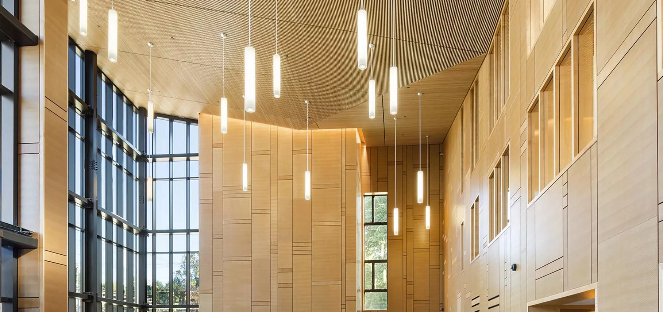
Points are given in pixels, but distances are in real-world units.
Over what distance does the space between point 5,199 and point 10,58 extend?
1.72 meters

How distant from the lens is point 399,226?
2715 centimetres

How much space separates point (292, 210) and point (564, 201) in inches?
550

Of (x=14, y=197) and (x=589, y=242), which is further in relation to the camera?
(x=14, y=197)

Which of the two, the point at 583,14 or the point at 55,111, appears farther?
the point at 55,111

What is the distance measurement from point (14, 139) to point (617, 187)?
671 centimetres

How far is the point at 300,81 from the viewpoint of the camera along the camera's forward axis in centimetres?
1789

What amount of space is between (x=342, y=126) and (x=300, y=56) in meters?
6.41

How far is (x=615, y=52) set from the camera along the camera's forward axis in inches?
263

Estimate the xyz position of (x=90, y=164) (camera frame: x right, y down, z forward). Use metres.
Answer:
(-6.13, 0.21, 19.21)

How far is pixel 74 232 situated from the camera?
60.5 feet

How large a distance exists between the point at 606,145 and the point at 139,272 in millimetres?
19319

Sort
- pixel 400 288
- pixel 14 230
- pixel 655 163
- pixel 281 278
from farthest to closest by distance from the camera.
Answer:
pixel 400 288 → pixel 281 278 → pixel 14 230 → pixel 655 163

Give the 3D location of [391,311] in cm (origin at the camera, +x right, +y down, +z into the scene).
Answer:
(209, 541, 2651)

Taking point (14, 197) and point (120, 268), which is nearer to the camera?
point (14, 197)

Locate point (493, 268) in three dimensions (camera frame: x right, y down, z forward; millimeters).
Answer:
(3059, 2118, 14416)

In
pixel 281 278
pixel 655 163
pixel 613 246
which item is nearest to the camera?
pixel 655 163

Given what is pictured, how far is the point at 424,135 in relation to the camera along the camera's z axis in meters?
25.4

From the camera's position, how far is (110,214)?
2082 centimetres

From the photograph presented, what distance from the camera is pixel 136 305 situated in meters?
22.8

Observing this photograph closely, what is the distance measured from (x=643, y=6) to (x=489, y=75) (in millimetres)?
9763

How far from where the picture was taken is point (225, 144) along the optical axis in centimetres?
2248

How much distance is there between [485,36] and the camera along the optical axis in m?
14.8
